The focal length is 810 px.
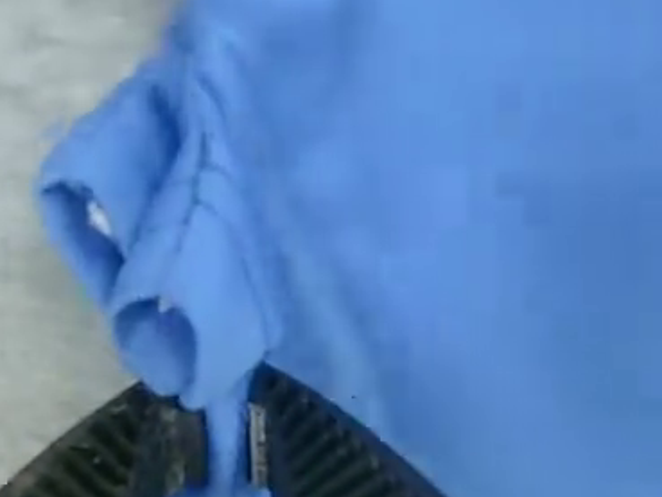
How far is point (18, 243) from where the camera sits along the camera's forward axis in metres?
0.15

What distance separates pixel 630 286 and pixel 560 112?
3.8cm

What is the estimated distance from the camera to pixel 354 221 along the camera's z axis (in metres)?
0.15

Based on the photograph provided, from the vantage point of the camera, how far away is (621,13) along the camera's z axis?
14.8 cm

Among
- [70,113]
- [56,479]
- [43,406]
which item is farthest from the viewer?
[43,406]

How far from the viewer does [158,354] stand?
118 mm

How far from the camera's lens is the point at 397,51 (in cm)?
14.4

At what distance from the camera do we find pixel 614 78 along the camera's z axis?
152 millimetres

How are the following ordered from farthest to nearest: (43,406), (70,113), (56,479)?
1. (43,406)
2. (70,113)
3. (56,479)

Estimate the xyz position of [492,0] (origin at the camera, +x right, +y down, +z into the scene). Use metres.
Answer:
(0.027, -0.042, 0.144)

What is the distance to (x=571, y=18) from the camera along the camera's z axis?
14.7 cm

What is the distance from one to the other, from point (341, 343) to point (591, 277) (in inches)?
1.97

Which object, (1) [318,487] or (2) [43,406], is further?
(2) [43,406]

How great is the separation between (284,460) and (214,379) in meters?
0.02

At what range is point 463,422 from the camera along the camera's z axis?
17.2cm

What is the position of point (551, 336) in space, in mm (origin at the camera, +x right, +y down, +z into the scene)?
(44, 18, 168)

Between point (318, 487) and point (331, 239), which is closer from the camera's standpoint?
point (318, 487)

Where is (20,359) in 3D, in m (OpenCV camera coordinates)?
(-0.062, 0.022, 0.157)

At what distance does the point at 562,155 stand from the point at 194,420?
8.4cm

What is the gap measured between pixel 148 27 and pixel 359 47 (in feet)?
0.12

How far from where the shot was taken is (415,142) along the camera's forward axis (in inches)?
5.95
